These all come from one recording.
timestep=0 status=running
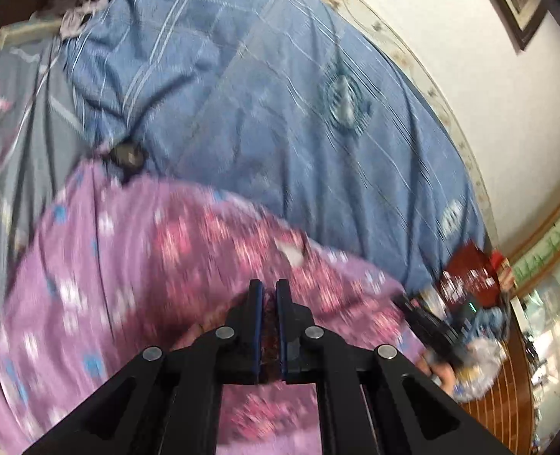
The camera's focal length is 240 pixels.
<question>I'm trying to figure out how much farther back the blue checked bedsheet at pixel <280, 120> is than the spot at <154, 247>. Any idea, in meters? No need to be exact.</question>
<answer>0.10m</answer>
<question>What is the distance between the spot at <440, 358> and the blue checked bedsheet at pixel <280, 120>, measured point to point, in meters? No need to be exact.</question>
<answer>0.46m</answer>
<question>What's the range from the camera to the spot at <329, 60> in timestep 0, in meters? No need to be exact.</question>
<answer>0.33m</answer>
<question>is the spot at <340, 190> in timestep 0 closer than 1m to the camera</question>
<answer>yes</answer>
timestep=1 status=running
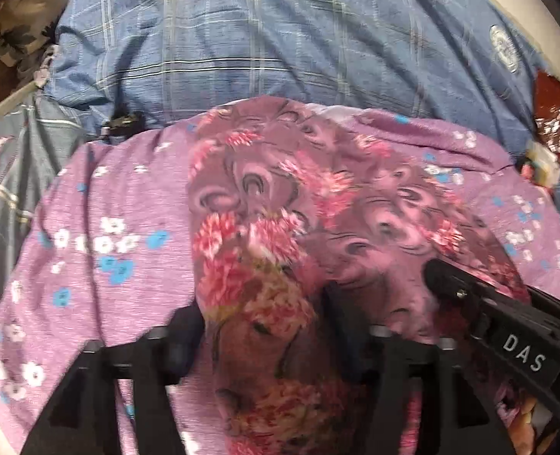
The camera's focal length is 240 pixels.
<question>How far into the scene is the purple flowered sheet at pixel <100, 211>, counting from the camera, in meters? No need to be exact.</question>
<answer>0.19m</answer>
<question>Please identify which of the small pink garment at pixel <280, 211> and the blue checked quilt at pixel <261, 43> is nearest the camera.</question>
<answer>the small pink garment</answer>
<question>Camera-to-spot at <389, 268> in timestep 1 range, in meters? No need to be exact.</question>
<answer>0.11m</answer>
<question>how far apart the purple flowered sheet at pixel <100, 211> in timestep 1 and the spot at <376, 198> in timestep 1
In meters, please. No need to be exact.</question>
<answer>0.25m</answer>
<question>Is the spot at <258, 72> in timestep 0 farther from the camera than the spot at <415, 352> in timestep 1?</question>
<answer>yes</answer>
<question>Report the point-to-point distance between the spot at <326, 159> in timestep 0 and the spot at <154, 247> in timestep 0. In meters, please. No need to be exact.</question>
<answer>0.32m</answer>
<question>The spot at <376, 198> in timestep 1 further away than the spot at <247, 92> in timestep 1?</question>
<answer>no</answer>
